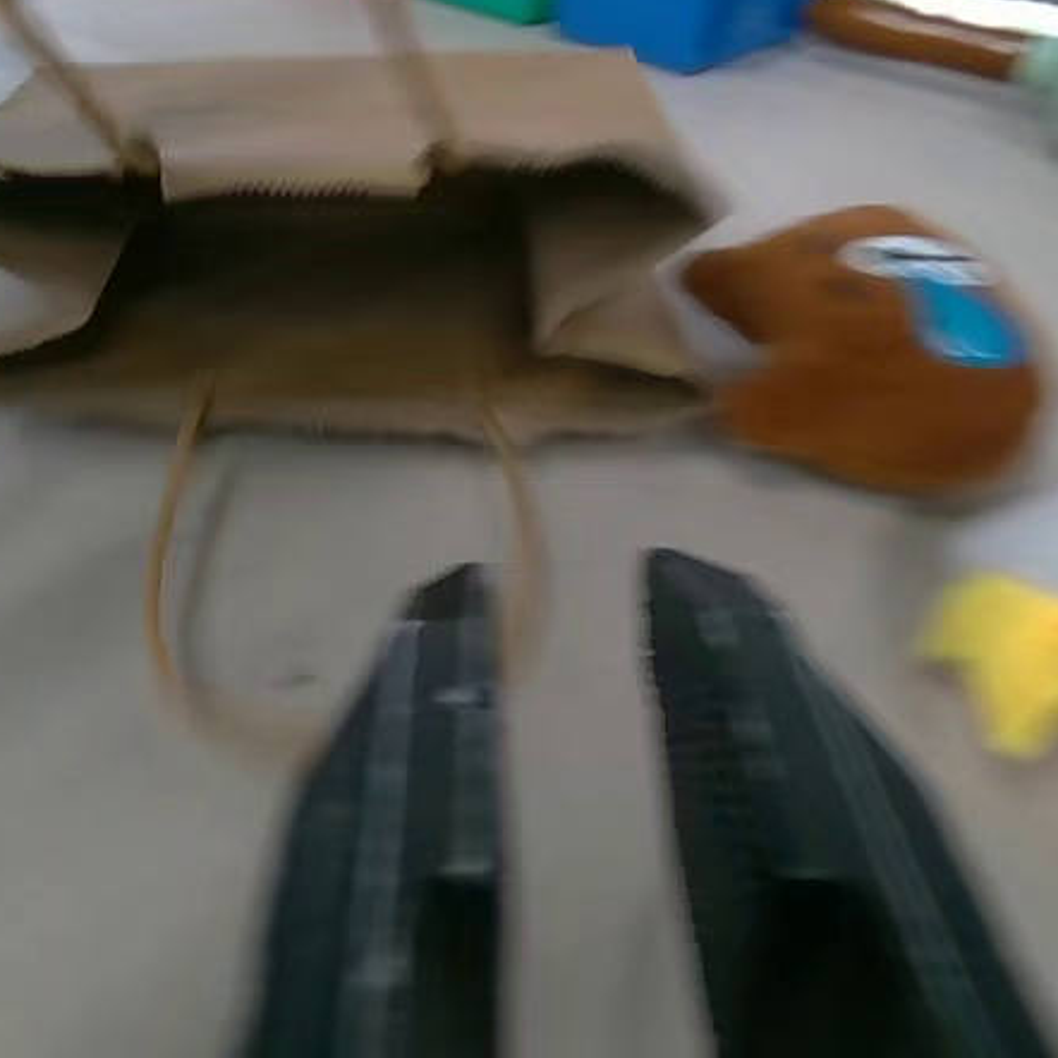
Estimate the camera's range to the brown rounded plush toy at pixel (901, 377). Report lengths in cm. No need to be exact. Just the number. 22
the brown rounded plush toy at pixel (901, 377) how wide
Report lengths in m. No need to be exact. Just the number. 0.08
